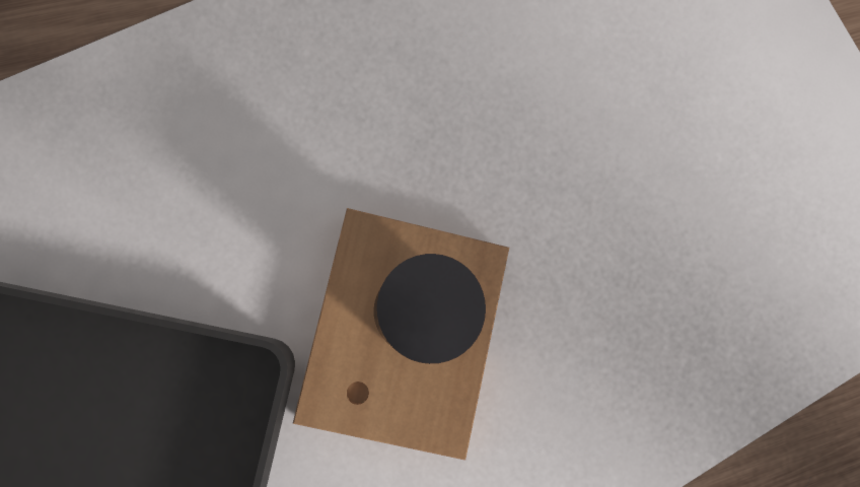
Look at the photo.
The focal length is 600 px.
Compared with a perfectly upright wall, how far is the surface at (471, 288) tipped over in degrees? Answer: 90
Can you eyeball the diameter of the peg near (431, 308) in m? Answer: 0.03
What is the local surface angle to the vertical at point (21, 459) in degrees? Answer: 90
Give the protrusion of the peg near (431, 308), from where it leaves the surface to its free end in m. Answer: 0.05
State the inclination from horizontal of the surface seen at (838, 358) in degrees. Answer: 0
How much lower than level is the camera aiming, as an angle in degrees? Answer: 80
